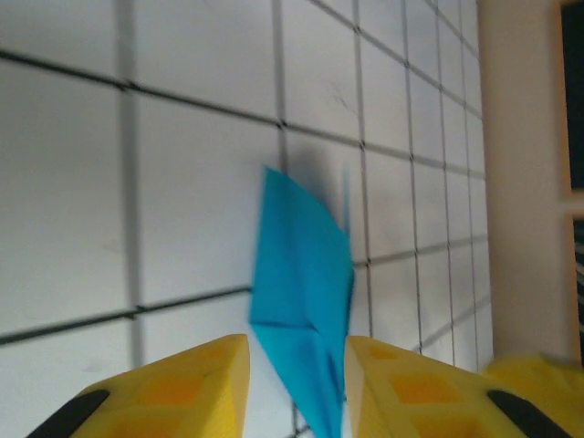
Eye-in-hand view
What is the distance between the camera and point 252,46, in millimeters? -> ~216 mm
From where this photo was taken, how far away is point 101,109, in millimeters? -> ~150 mm
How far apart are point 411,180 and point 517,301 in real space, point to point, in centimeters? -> ~40.6 cm
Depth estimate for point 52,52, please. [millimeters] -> ~137 mm
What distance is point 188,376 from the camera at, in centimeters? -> ~7.1 cm
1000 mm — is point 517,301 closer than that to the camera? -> Yep
